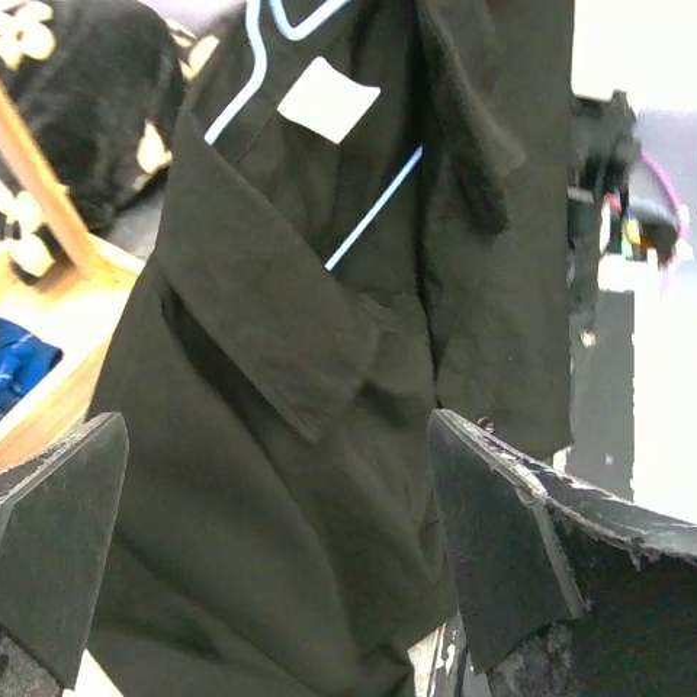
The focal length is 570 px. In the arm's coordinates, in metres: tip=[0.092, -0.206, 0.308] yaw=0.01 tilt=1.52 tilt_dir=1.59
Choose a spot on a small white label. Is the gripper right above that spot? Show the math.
Small white label: at (324, 102)
Going straight down, the gripper lands at: (358, 597)
Offset right in the picture: about 0.021 m (as if seen from straight overhead; perspective puts the point's pixel left of the landing spot)
Offset up in the picture: about 0.144 m
Picture right, in the arm's axes = (cos(yaw), sin(yaw)) = (cos(0.01), sin(0.01)) = (1.000, 0.010)
Picture up, in the arm's axes = (-sin(yaw), cos(yaw)) = (-0.010, 1.000)
Move = offset right * picture right + offset up * picture up = 0.021 * (1.000, 0.010) + 0.144 * (-0.010, 1.000) = (0.020, 0.144) m
New position = tip + move = (0.092, -0.206) + (0.020, 0.144) = (0.112, -0.062) m
Distance to move = sqrt(0.020^2 + 0.144^2) = 0.145 m
Lined up (within 0.02 m)? 0.145 >= 0.02, so no
